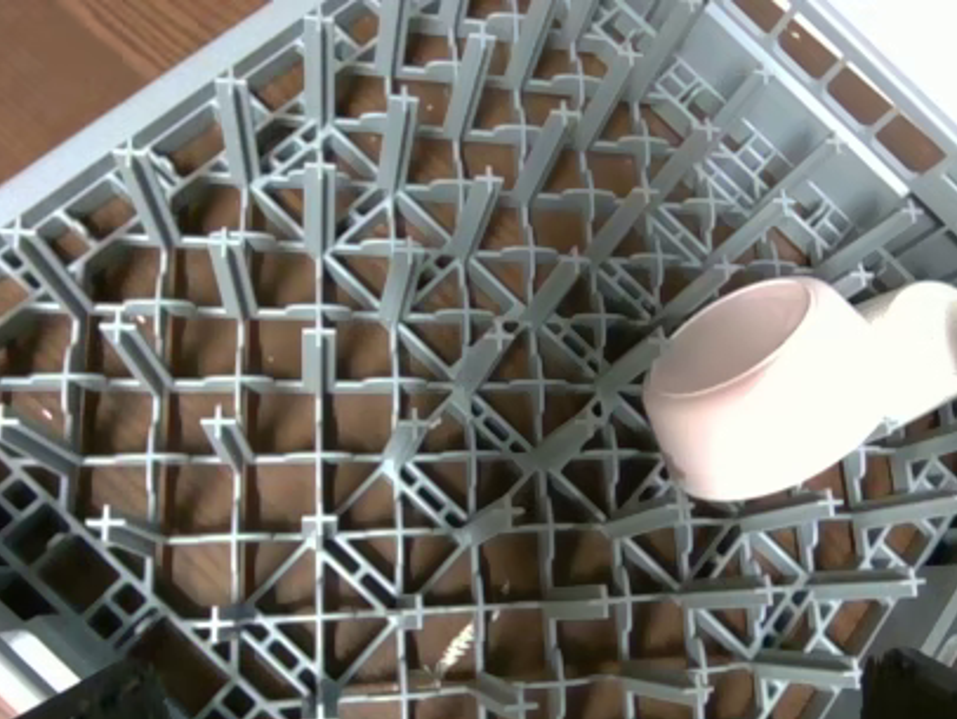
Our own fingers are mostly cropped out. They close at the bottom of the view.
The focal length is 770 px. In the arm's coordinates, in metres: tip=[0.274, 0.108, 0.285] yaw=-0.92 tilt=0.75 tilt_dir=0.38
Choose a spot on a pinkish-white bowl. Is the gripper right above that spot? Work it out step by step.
Pinkish-white bowl: pixel (760, 401)
Spot straight below the gripper: (353, 644)
Offset right in the picture ≈ 0.161 m
Offset up in the picture ≈ 0.104 m
Picture right, in the arm's axes = (cos(yaw), sin(yaw)) = (cos(-0.92), sin(-0.92)) = (0.606, -0.796)
Picture up, in the arm's axes = (-sin(yaw), cos(yaw)) = (0.796, 0.606)
Move = offset right · picture right + offset up · picture up = 0.161 · (0.606, -0.796) + 0.104 · (0.796, 0.606) = (0.180, -0.065) m
Target = tip + move = (0.274, 0.108) + (0.180, -0.065) = (0.454, 0.043) m
Distance to move = √(0.180² + (-0.065)²) = 0.191 m
Lined up (within 0.02 m)? 0.191 ≥ 0.02, so no
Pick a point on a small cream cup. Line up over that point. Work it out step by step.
Small cream cup: pixel (936, 345)
Spot straight below the gripper: (353, 644)
Offset right in the picture ≈ 0.260 m
Offset up in the picture ≈ 0.140 m
Picture right, in the arm's axes = (cos(yaw), sin(yaw)) = (cos(-0.92), sin(-0.92)) = (0.606, -0.796)
Picture up, in the arm's axes = (-sin(yaw), cos(yaw)) = (0.796, 0.606)
Move = offset right · picture right + offset up · picture up = 0.260 · (0.606, -0.796) + 0.140 · (0.796, 0.606) = (0.269, -0.122) m
Target = tip + move = (0.274, 0.108) + (0.269, -0.122) = (0.543, -0.014) m
Distance to move = √(0.269² + (-0.122)²) = 0.295 m
Already lined up (within 0.02 m)? 0.295 ≥ 0.02, so no
